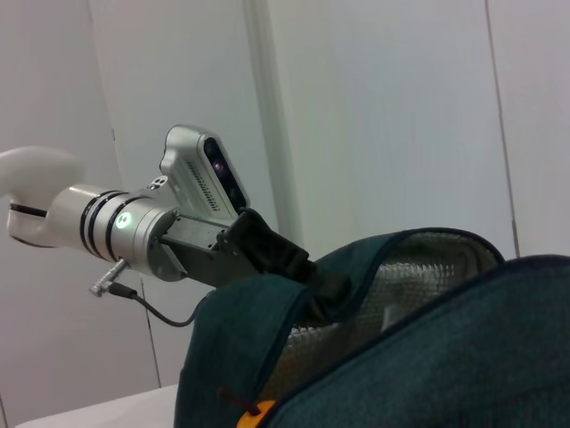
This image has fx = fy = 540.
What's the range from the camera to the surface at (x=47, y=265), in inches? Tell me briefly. In this image, the depth of the surface at (x=47, y=265) is roughly 54.7 in.
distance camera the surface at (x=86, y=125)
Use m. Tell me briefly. The camera is separated from the surface at (x=86, y=125) by 1.369 m.
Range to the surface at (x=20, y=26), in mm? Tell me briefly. In camera coordinates, the surface at (x=20, y=26) has a depth of 1328 mm.
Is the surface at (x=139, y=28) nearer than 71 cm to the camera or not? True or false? False.
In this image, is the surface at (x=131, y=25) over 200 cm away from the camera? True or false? False.
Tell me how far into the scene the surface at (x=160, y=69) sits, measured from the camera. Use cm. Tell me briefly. The surface at (x=160, y=69) sits 135.8 cm from the camera.
